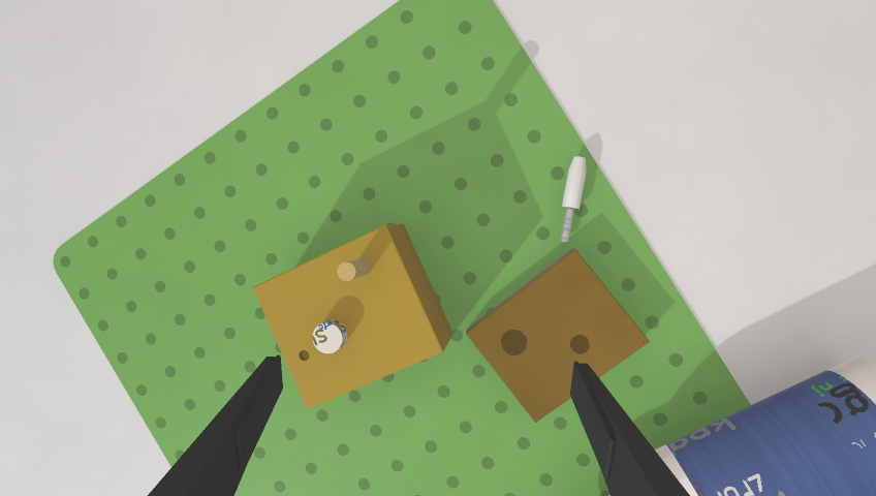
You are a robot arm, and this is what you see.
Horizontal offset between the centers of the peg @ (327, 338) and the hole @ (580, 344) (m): 0.120
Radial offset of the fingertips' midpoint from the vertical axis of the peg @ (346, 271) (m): 0.052
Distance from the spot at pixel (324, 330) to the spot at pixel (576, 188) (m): 0.142
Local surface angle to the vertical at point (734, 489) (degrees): 60
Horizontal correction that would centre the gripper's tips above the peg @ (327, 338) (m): 0.059
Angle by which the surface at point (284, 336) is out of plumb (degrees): 90
